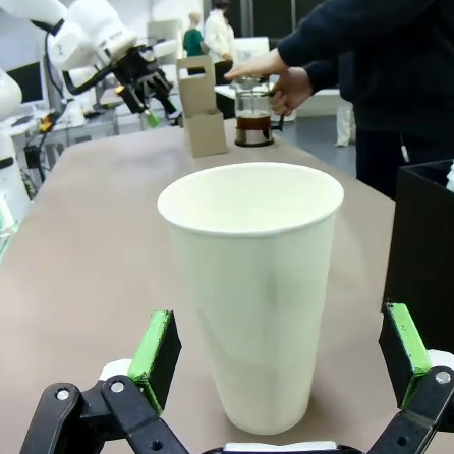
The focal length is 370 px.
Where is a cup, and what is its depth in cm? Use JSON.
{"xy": [249, 287], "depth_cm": 15.3}
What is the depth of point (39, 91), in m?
2.646
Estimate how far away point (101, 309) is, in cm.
34.8
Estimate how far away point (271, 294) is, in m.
0.157
